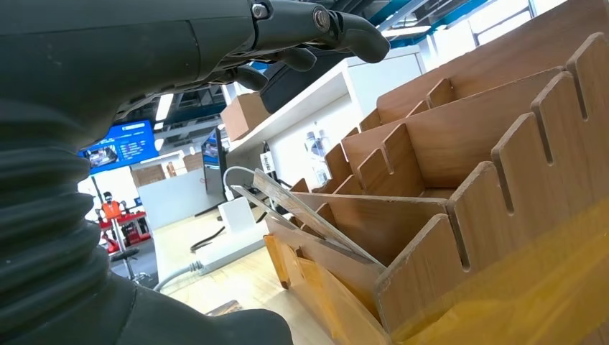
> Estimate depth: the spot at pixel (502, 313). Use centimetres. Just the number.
10.4
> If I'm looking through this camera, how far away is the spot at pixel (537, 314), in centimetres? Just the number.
10.9
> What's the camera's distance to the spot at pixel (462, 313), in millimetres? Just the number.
99
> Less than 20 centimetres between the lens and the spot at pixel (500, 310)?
Yes
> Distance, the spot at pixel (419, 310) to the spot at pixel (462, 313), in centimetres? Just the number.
1.7
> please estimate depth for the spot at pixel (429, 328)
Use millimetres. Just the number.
95
